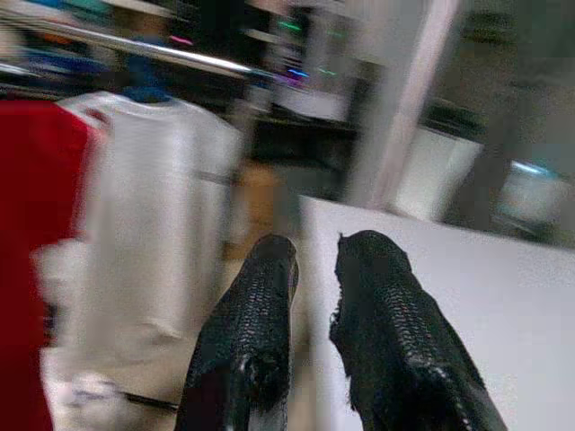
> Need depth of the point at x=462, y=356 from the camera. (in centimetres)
Roughly 6.0 cm
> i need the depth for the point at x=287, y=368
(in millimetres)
Roughly 60 mm
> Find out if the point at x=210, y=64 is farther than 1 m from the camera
No
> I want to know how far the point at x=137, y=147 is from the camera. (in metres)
Roughly 0.579 m
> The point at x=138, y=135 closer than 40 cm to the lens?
No
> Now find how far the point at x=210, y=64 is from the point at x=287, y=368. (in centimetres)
Roughly 54.5 cm
